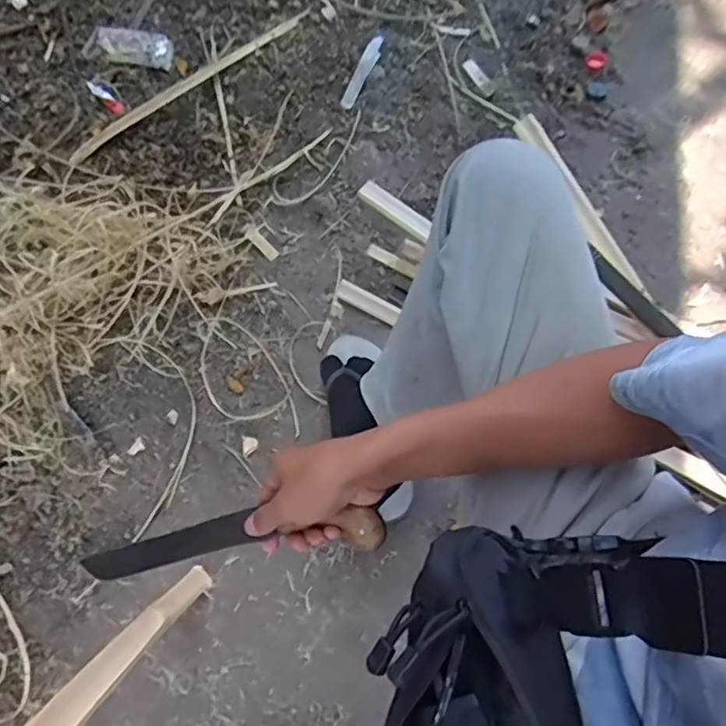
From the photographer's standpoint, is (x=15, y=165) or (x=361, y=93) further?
(x=361, y=93)

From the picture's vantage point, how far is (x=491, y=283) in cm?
52.9

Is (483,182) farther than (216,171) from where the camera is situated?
No

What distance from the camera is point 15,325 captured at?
76.0cm

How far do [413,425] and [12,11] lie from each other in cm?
98.3

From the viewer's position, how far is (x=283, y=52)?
1.02 metres

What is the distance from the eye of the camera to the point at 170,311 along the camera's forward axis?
2.864 ft

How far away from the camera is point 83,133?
925mm

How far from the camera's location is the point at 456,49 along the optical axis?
1032 mm

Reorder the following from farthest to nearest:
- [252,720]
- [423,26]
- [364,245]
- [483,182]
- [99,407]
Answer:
[423,26] → [364,245] → [99,407] → [252,720] → [483,182]

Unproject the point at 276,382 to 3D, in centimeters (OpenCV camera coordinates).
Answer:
(-12.4, 2.8, 86.9)

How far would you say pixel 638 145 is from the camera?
0.95 m

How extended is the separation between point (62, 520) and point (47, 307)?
0.912 feet

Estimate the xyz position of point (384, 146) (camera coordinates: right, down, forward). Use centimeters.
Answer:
(3.5, -35.0, 98.2)

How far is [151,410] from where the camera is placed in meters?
0.85

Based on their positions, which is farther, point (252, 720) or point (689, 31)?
point (689, 31)

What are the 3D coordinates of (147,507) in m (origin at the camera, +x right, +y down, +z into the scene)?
(-0.293, 0.196, 0.825)

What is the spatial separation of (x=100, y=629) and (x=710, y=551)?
2.386ft

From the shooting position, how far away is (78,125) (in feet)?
3.04

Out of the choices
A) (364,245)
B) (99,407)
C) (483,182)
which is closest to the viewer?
(483,182)

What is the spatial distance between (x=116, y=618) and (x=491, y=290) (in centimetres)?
63.7

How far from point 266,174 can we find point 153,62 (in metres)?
0.27

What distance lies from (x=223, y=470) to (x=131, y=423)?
0.14 m
